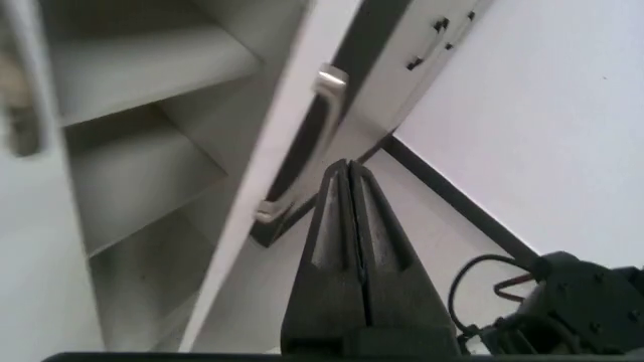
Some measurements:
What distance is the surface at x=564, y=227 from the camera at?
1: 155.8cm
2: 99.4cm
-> 2
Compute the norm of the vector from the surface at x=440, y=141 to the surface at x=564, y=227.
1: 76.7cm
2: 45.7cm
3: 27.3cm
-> 2
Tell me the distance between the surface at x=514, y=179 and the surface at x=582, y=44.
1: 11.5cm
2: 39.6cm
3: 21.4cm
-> 2
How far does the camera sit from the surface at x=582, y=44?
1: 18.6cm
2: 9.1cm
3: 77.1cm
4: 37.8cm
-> 3
